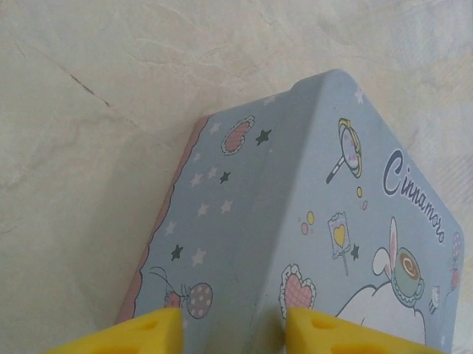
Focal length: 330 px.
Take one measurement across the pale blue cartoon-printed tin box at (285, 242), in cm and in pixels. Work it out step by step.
True size ≈ 15.7 cm
Edges: (130, 289), (438, 197)
Size in the image = √((438 - 130)² + (289 - 197)²) = 321 px
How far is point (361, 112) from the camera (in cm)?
12.2
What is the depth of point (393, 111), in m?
0.316
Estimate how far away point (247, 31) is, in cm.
18.8
